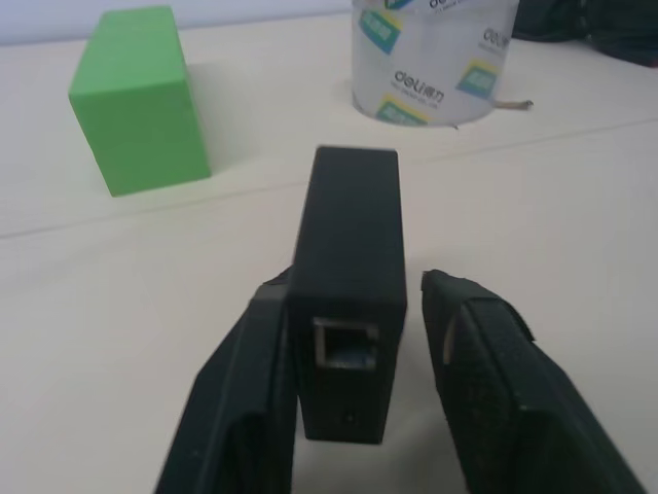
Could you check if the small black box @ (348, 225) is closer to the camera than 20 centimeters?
Yes
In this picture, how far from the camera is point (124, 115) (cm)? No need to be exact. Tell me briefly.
The depth of point (124, 115) is 17 centimeters.
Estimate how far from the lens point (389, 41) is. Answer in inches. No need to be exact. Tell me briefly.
The camera is separated from point (389, 41) by 8 inches.
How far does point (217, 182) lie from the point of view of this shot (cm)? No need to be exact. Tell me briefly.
In camera coordinates, point (217, 182) has a depth of 19 centimeters.
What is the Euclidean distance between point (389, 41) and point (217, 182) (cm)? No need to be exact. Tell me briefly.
The distance separating point (389, 41) and point (217, 182) is roughly 12 centimeters.
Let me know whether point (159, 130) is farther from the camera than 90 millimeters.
Yes
